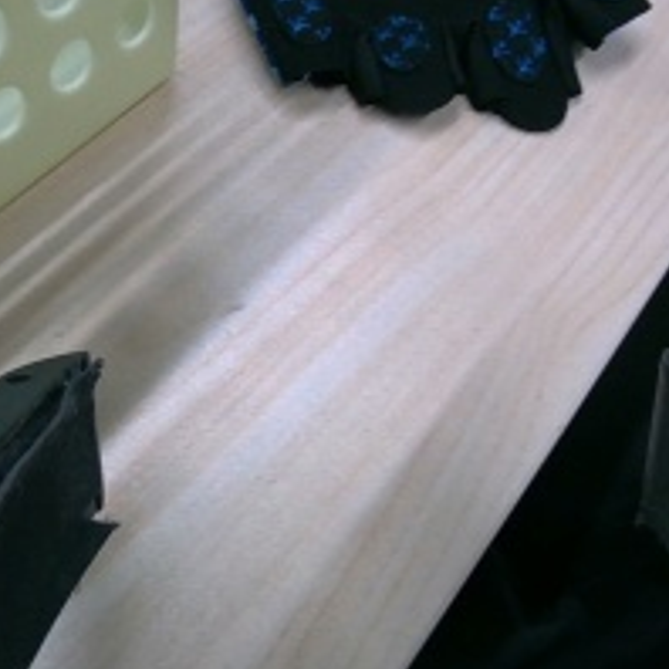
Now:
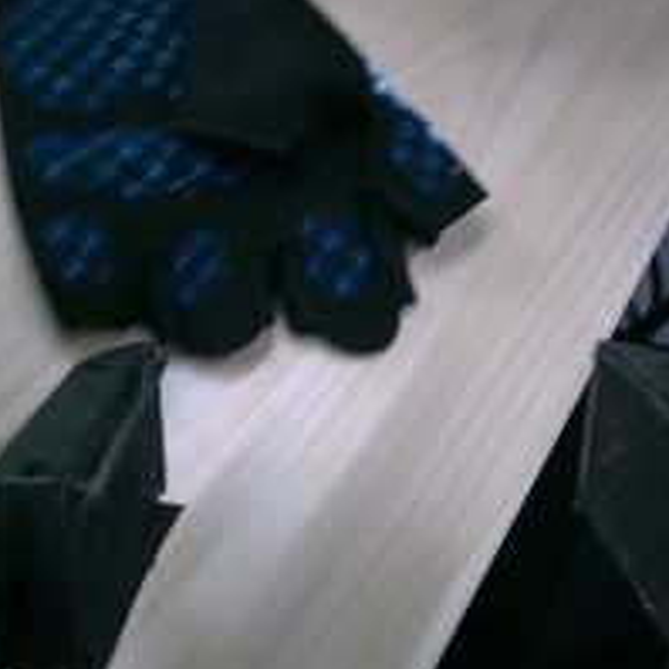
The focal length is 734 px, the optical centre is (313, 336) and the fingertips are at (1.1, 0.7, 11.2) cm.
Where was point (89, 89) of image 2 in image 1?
out of view
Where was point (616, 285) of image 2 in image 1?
out of view
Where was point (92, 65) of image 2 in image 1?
out of view
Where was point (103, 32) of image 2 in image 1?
out of view
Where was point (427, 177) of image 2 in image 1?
out of view
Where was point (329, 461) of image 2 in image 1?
[511, 206]
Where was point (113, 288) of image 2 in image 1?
[329, 48]
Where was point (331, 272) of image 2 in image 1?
[516, 53]
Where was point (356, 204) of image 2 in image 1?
[536, 1]
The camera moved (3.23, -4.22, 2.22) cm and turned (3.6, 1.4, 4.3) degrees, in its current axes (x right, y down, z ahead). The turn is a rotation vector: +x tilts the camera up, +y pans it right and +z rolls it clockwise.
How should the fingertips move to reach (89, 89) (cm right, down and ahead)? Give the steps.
Match in image 1: out of view, so can't triangulate
Estimated depth ≈ 15.5 cm
Right of the camera = (x − centre x) × depth / focal length = (89 − 313) × 15.5 / 734 = -4.7 cm
Down from the camera = (y − centre y) × depth / focal length = (89 − 336) × 15.5 / 734 = -5.2 cm
Offset = (right, down, depth) − fingertips = (-4.7, -5.2, 15.5) − (1.1, 0.7, 11.2) = (-5.8, -5.9, 4.3) cm
Between the fingers? no
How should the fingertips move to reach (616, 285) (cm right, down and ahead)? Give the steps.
Match in image 1: out of view, so can't triangulate
Estimated depth ≈ 16.1 cm
Right of the camera = (x − centre x) × depth / focal length = (616 − 313) × 16.1 / 734 = 6.6 cm
Down from the camera = (y − centre y) × depth / focal length = (285 − 336) × 16.1 / 734 = -1.1 cm
Offset = (right, down, depth) − fingertips = (6.6, -1.1, 16.1) − (1.1, 0.7, 11.2) = (5.5, -1.8, 4.9) cm
Between the fingers? no
